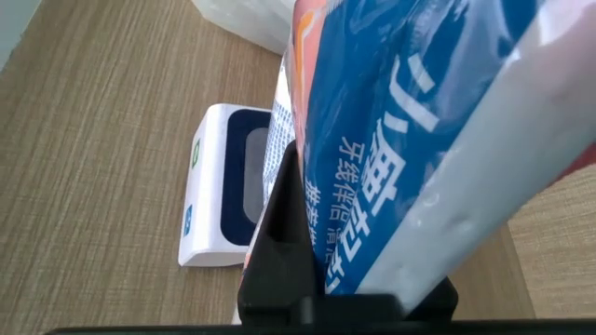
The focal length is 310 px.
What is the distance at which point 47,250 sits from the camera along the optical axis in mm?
159

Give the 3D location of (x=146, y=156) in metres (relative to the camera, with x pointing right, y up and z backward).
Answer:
(-0.099, 0.007, -0.200)

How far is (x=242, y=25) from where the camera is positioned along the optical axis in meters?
0.269

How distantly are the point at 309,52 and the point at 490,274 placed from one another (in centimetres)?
32.7

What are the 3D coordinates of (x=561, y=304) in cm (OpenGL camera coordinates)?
(24.5, -12.8, -28.1)

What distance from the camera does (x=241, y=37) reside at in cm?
27.7

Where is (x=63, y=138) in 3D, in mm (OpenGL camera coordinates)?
(-141, 17, -183)

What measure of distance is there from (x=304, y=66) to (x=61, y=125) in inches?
7.33

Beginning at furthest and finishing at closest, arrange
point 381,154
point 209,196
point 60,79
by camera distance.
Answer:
point 60,79, point 209,196, point 381,154

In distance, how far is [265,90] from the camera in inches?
10.41

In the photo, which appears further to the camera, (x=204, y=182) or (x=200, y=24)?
(x=200, y=24)

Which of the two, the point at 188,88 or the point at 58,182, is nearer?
the point at 58,182

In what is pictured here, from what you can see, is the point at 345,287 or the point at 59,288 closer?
the point at 345,287

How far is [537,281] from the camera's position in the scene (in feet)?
0.987

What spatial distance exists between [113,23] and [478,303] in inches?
15.21

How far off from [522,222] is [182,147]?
13.74 inches

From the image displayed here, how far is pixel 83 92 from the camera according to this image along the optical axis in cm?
19.8

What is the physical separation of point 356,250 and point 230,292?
15.1cm

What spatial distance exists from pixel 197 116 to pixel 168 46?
0.065 meters

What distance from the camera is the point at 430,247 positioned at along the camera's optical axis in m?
0.054

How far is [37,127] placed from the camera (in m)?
0.179

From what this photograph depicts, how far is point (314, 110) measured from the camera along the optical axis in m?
0.065

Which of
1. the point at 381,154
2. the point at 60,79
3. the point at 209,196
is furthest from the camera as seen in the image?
the point at 60,79
